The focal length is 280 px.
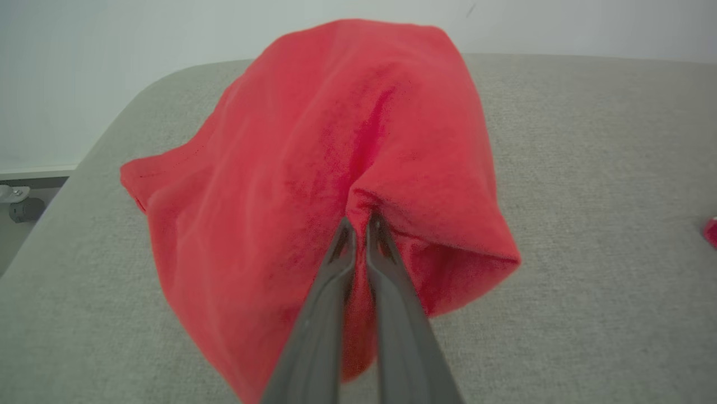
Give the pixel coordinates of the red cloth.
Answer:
[336,141]

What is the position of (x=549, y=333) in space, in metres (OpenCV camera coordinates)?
(0.091, 0.066, 0.129)

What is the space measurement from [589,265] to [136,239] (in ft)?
0.856

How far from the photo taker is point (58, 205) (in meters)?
0.176

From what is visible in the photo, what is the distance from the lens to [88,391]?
0.117 meters

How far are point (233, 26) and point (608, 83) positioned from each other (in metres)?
0.451

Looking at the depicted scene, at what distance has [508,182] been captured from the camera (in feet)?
0.579

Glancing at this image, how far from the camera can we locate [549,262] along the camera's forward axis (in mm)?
147

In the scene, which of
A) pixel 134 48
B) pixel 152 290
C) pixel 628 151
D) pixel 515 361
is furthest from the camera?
pixel 134 48

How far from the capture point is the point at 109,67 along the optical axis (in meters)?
0.403

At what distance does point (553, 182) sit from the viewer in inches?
6.98

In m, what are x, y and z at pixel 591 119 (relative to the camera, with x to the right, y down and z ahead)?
(0.188, -0.061, 0.216)

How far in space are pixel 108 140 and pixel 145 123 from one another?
30 mm

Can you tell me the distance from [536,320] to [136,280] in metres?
0.211

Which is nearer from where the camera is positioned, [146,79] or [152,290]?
[152,290]

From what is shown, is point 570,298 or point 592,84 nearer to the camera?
point 570,298

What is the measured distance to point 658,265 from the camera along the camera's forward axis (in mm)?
146

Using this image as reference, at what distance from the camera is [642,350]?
0.406ft
